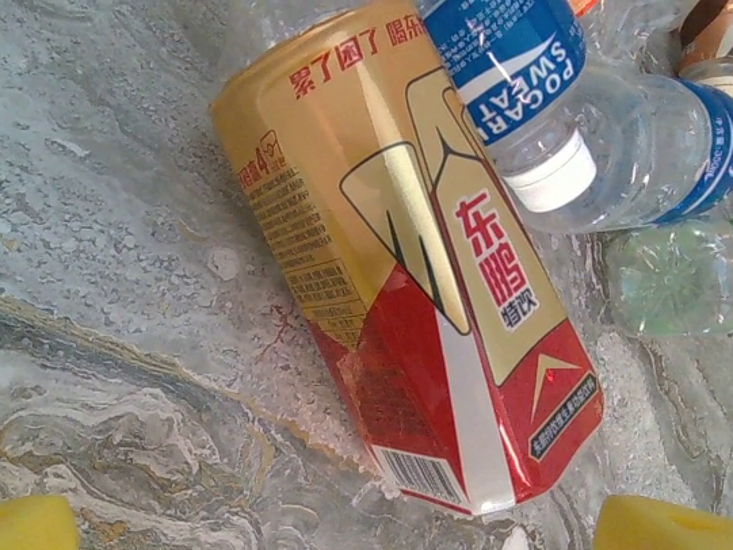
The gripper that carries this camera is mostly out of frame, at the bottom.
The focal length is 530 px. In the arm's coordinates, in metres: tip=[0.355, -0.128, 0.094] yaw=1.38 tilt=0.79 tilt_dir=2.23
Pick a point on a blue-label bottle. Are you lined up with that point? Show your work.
Blue-label bottle: at (523, 81)
Where the gripper would land, going straight down: (188, 468)
Offset right in the picture ~ 0.082 m
Offset up in the picture ~ 0.118 m
Picture right, in the arm's axes = (cos(yaw), sin(yaw)) = (cos(1.38), sin(1.38)) = (0.190, 0.982)
Picture up, in the arm's axes = (-sin(yaw), cos(yaw)) = (-0.982, 0.190)
Move = offset right * picture right + offset up * picture up = 0.082 * (0.190, 0.982) + 0.118 * (-0.982, 0.190) = (-0.100, 0.103) m
Target = tip + move = (0.355, -0.128) + (-0.100, 0.103) = (0.255, -0.025) m
Distance to move = sqrt((-0.100)**2 + 0.103**2) = 0.144 m
Lined up (within 0.02 m)? 0.144 >= 0.02, so no
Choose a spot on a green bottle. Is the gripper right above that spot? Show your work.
Green bottle: at (686, 278)
Where the gripper would land, going straight down: (188, 468)
Offset right in the picture ~ 0.223 m
Offset up in the picture ~ 0.075 m
Picture right, in the arm's axes = (cos(yaw), sin(yaw)) = (cos(1.38), sin(1.38)) = (0.190, 0.982)
Picture up, in the arm's axes = (-sin(yaw), cos(yaw)) = (-0.982, 0.190)
Move = offset right * picture right + offset up * picture up = 0.223 * (0.190, 0.982) + 0.075 * (-0.982, 0.190) = (-0.031, 0.233) m
Target = tip + move = (0.355, -0.128) + (-0.031, 0.233) = (0.324, 0.105) m
Distance to move = sqrt((-0.031)**2 + 0.233**2) = 0.235 m
Lined up (within 0.02 m)? 0.235 >= 0.02, so no
